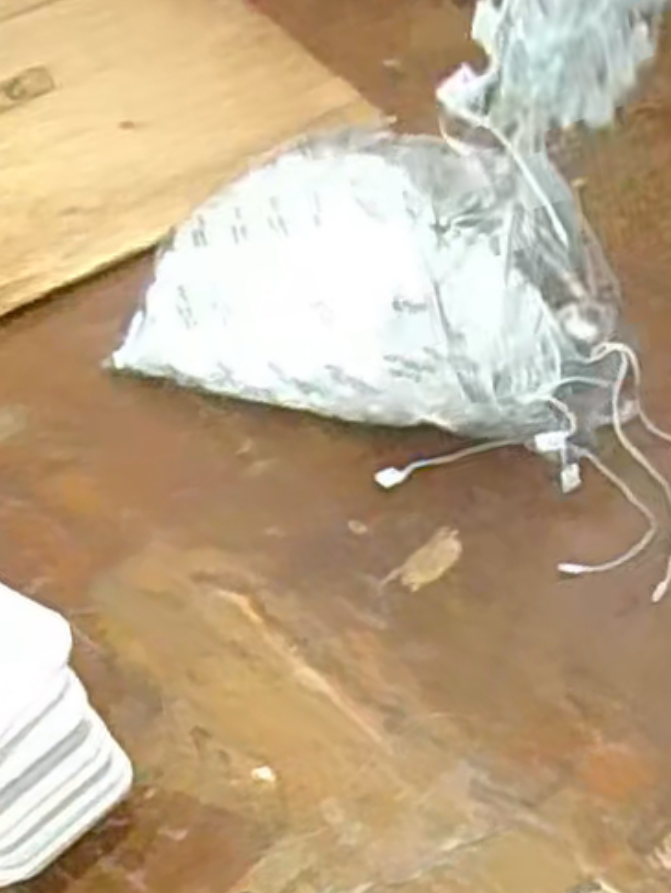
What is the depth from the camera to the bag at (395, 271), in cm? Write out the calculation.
Edge pixels: (158, 253), (621, 330)
Actual size across the line of sight ≈ 17.0 cm
Size in the image = √((621 - 158)² + (330 - 253)²) = 469 px
Focal length ≈ 1290 px
Depth = focal length × actual size / size in the image = 1290 × 17.0 / 469 = 46.8 cm
